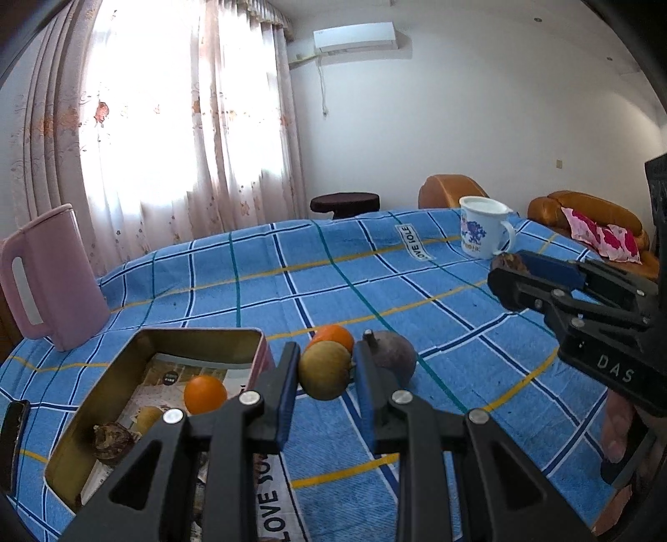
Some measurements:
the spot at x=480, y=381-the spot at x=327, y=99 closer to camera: the spot at x=480, y=381
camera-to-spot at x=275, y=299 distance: 33.3 cm
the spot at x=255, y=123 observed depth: 164.2 cm
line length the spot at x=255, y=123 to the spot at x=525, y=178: 262.2 cm
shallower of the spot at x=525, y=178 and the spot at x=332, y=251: the spot at x=332, y=251
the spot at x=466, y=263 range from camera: 38.6 cm
